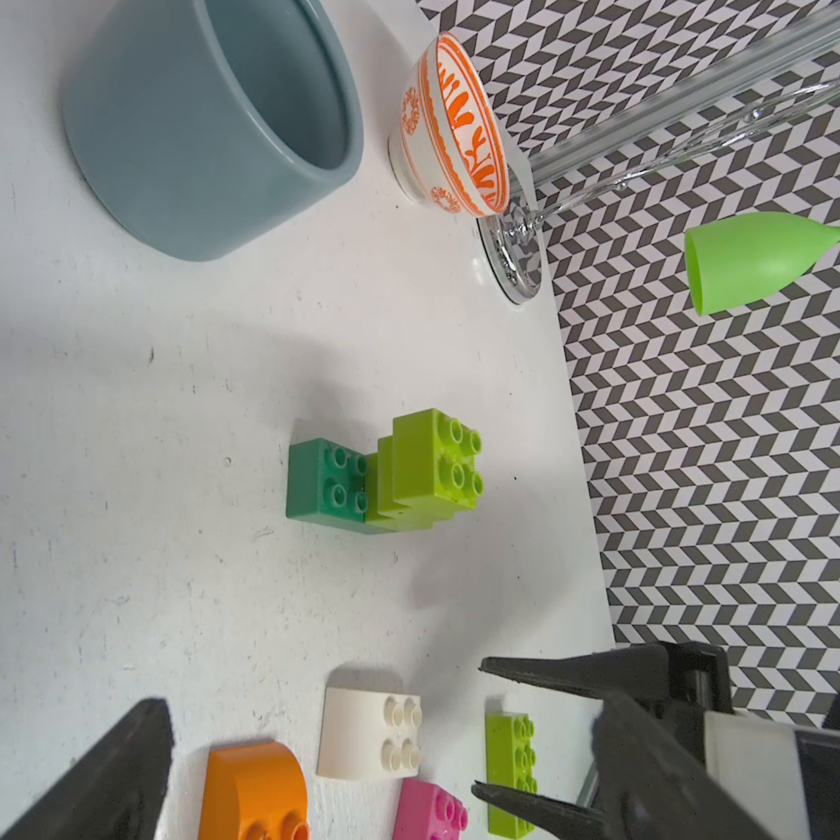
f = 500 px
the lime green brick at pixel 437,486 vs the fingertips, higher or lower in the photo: higher
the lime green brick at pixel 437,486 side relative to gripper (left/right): right
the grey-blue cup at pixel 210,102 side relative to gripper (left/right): left
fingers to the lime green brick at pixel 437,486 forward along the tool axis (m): 0.10
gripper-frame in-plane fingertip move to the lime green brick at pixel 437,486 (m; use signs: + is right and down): 0.03, 0.02
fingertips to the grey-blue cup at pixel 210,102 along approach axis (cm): 10
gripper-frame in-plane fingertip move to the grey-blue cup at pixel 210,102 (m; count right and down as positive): -0.04, -0.10
